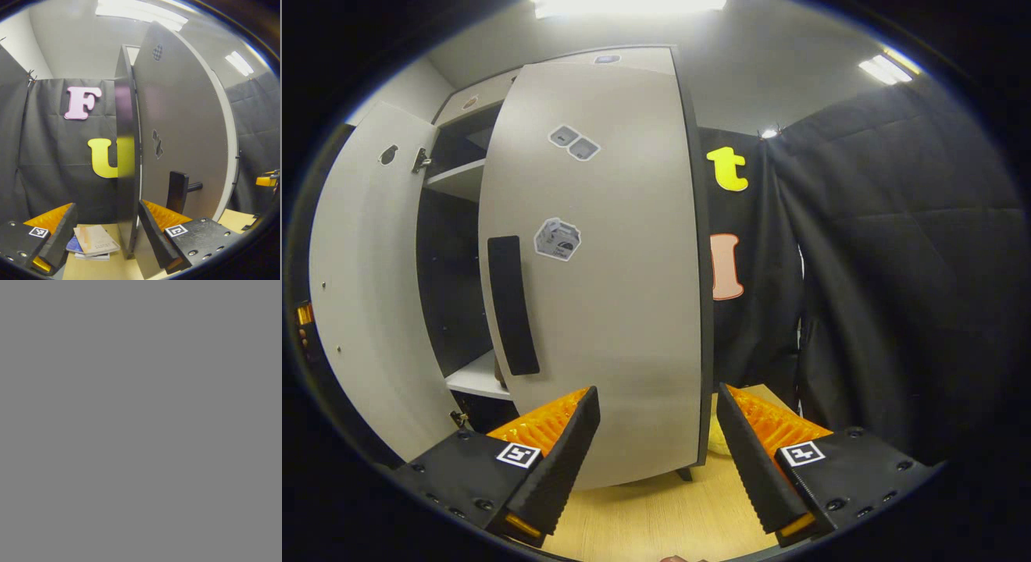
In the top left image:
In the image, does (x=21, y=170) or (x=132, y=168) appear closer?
(x=132, y=168)

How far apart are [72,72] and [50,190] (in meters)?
2.845

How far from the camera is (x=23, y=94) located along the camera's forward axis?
0.648m

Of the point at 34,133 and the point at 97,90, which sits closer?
the point at 34,133

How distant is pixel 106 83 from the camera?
1125 mm

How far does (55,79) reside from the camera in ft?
2.899

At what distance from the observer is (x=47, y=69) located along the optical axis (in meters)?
1.657

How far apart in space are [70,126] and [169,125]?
88.3 centimetres

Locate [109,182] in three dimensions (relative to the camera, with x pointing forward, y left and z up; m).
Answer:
(0.947, 0.232, -0.404)

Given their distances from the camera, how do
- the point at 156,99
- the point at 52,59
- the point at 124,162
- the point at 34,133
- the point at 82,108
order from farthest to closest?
1. the point at 52,59
2. the point at 82,108
3. the point at 34,133
4. the point at 124,162
5. the point at 156,99

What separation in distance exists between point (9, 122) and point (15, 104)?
198 millimetres

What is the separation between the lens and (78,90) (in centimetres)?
96.3

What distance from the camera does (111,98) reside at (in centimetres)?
110.9

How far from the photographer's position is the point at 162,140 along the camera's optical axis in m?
0.285

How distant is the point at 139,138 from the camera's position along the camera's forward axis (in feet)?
1.265

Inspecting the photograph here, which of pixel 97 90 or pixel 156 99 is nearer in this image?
pixel 156 99

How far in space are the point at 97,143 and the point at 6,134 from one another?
72.1 cm

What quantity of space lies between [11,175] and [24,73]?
3.437 ft

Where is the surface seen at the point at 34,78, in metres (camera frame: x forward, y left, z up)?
(0.782, 1.022, 0.761)

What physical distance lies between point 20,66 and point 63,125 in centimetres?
81.6

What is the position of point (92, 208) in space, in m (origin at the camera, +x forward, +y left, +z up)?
(0.841, 0.350, -0.651)

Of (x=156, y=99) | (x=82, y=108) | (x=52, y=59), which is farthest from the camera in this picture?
(x=52, y=59)

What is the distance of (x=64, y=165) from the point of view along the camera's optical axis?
79.5 cm
